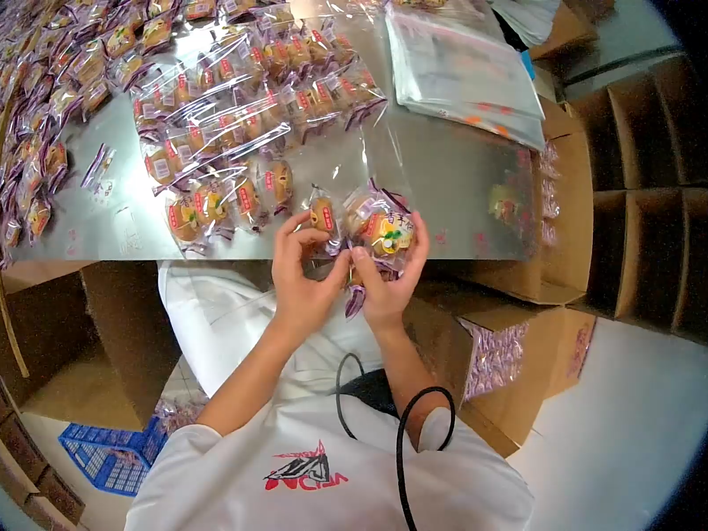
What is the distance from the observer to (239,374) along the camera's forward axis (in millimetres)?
319

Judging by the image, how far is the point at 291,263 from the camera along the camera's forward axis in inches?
11.93

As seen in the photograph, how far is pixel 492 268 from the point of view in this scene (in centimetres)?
71.4

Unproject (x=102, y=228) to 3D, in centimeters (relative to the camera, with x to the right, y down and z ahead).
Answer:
(-40.1, -6.0, 29.5)

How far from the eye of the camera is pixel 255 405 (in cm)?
30.7

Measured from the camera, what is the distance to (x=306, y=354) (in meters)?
0.484

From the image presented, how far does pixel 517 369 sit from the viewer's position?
79.5 cm

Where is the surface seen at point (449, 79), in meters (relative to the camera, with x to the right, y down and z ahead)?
(0.186, -0.339, 0.393)

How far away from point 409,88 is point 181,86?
35.1cm

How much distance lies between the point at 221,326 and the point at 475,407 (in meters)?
0.870

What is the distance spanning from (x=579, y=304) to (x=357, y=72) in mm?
979

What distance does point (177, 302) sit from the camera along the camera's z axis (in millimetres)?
419

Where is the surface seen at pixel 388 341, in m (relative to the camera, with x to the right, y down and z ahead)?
(0.046, 0.099, 0.343)

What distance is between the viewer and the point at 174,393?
945 mm

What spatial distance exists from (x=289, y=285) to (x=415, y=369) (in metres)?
0.214

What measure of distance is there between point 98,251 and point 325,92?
432 mm

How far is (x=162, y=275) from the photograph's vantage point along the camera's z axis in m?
0.409
